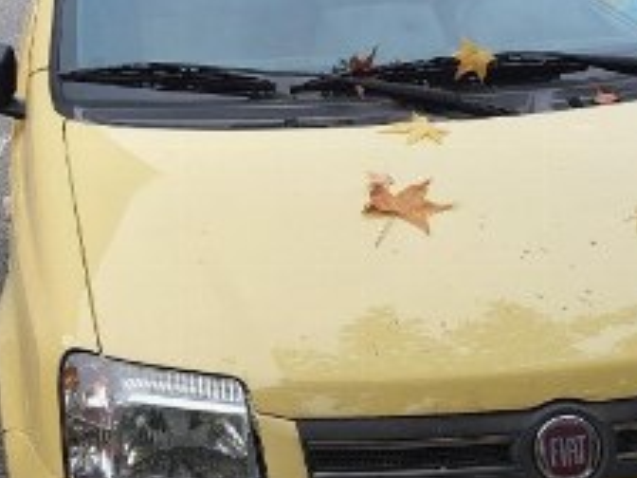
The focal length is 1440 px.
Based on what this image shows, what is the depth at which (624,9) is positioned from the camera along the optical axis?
351cm

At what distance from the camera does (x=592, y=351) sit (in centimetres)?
235

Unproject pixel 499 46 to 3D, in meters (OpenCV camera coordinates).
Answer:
(0.42, -0.44, 3.33)

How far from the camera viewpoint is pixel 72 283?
101 inches

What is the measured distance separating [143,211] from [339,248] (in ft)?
1.29

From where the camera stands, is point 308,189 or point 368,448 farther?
point 308,189

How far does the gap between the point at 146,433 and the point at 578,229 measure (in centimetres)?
87

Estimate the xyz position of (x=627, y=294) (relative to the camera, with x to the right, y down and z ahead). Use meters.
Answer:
(0.53, 0.10, 2.47)

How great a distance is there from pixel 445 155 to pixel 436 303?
51 cm

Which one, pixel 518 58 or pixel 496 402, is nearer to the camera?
pixel 496 402

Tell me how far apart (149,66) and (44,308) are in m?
0.80

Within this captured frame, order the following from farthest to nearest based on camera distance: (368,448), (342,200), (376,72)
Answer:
1. (376,72)
2. (342,200)
3. (368,448)

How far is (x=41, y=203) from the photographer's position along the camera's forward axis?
2.89m

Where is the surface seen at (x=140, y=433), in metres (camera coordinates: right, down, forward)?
(-0.29, 0.32, 2.37)

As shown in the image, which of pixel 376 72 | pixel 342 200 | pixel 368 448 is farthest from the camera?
pixel 376 72

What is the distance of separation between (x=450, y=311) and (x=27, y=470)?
808mm

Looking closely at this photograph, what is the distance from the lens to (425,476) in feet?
7.54

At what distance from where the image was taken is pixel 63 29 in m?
3.32

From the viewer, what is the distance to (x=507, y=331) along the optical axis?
238cm

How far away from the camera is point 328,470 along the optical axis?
7.55ft

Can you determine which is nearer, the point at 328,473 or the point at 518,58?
the point at 328,473

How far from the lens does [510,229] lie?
263 centimetres

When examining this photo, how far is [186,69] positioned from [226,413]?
1101 mm
